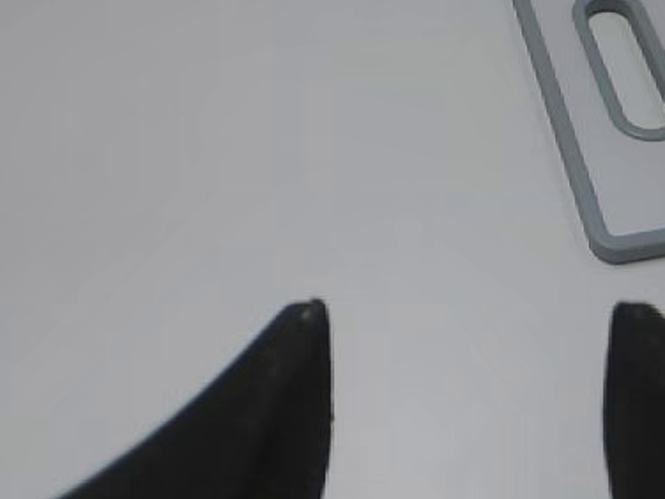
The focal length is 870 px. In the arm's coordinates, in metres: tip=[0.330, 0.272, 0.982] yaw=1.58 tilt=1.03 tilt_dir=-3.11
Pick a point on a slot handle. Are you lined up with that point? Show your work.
Slot handle: at (626, 61)
Where the gripper would land if lowered straight down: below the image
Error right in the image ~ 0.083 m
Error up in the image ~ 0.270 m
Image right, in the arm's axes = (cos(yaw), sin(yaw)) = (cos(1.58), sin(1.58)) = (-0.009, 1.000)
Image up, in the arm's axes = (-sin(yaw), cos(yaw)) = (-1.000, -0.009)
Move = error right * image right + error up * image up = 0.083 * (-0.009, 1.000) + 0.270 * (-1.000, -0.009) = (-0.271, 0.081) m
Goal = tip + move = (0.330, 0.272) + (-0.271, 0.081) = (0.059, 0.353) m
Distance to move = sqrt((-0.271)**2 + 0.081**2) = 0.283 m
Lined up (within 0.02 m)? 0.283 >= 0.02, so no
